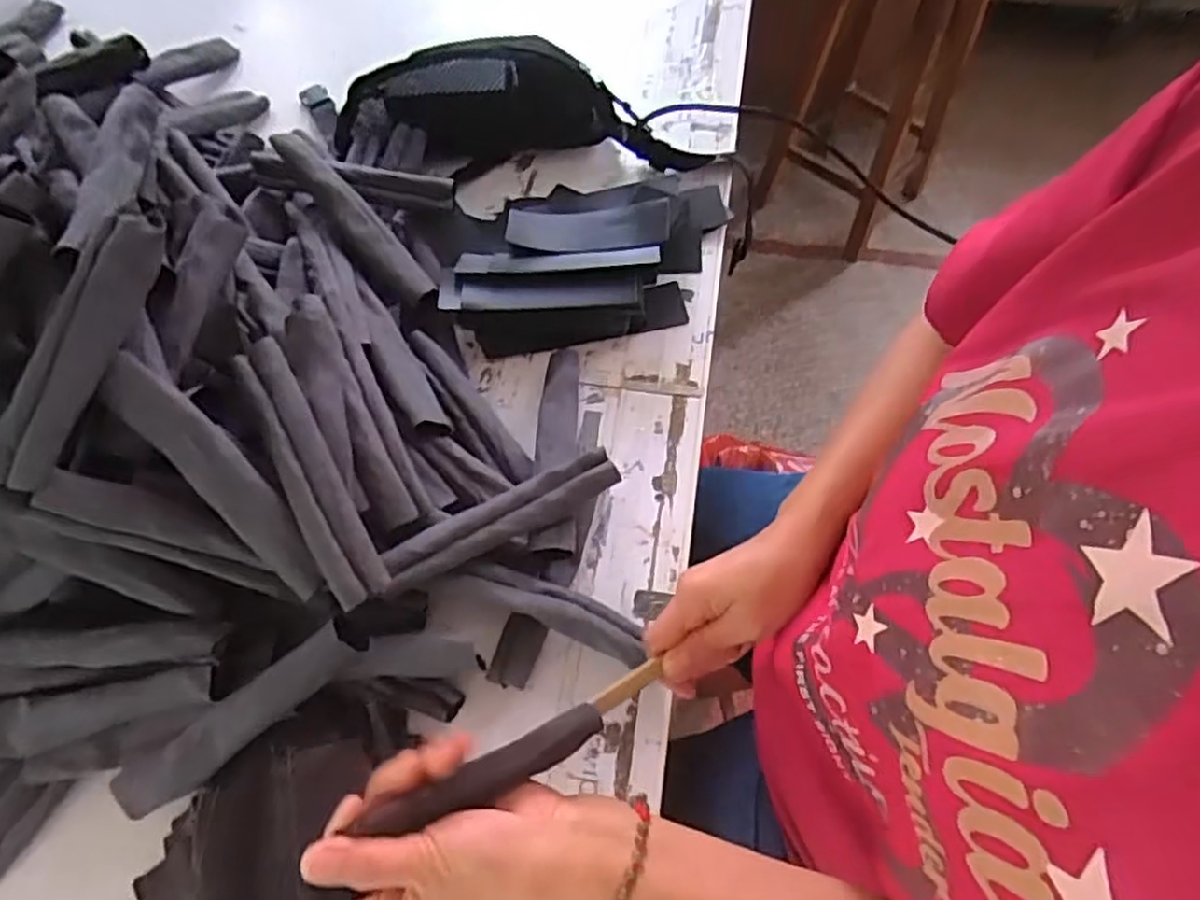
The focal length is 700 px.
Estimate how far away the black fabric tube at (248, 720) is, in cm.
46.2
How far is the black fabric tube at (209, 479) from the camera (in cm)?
45.3
